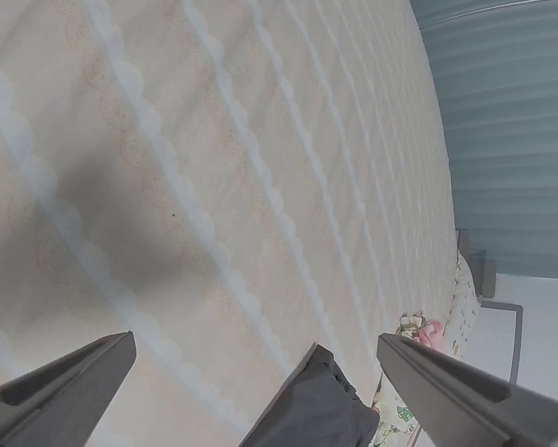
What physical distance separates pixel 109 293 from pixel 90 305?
1.3cm

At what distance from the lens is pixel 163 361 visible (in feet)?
0.54

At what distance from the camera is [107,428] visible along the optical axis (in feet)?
0.43

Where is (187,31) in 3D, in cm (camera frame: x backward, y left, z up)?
(-16.3, 6.7, 14.5)

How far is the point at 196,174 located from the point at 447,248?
1.23 metres

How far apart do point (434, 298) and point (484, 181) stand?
0.97m

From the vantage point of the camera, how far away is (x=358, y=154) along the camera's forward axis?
36.8cm

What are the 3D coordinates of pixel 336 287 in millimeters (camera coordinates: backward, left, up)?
(-335, -74, -81)

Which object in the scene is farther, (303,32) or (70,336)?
(303,32)

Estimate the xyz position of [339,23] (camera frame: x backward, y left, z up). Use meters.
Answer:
(-0.338, -0.098, 0.302)

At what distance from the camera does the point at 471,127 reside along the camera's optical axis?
1.25m

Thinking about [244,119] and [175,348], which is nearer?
[175,348]

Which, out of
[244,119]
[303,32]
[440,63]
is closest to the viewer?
[244,119]

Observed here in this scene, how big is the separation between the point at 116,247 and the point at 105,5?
159 millimetres

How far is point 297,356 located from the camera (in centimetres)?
28.1

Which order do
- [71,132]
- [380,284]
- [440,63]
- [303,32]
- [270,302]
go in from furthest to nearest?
[440,63] > [380,284] > [303,32] > [270,302] > [71,132]

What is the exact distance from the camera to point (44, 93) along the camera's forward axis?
0.329 feet

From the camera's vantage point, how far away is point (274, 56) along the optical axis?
23.4cm

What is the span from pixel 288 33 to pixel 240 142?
15.3 centimetres

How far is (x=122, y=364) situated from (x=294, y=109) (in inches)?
10.13

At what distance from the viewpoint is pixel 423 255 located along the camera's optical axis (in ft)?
2.33

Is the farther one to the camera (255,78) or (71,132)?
(255,78)

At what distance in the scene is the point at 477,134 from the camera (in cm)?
125.3
